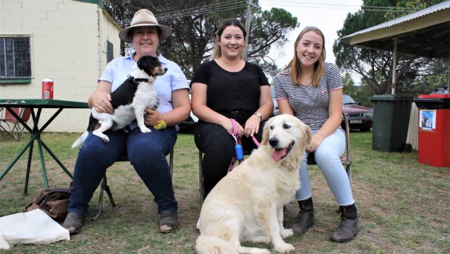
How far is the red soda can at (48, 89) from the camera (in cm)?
336.1
